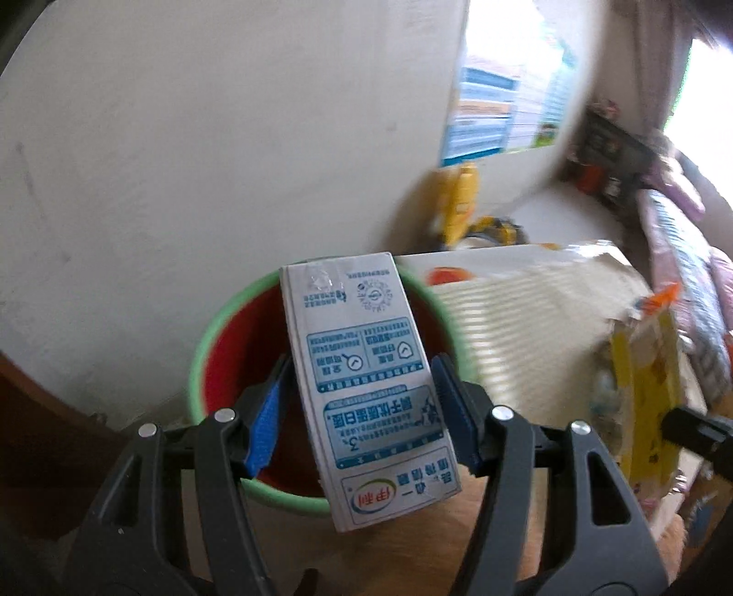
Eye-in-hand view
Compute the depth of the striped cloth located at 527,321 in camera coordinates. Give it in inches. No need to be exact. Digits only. 12
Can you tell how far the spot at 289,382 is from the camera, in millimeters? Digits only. 109
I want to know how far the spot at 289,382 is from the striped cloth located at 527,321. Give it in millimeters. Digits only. 299
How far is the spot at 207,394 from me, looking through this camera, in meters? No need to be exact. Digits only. 0.20
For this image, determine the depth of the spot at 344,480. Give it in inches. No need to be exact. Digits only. 3
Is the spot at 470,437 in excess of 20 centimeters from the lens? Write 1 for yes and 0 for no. 0
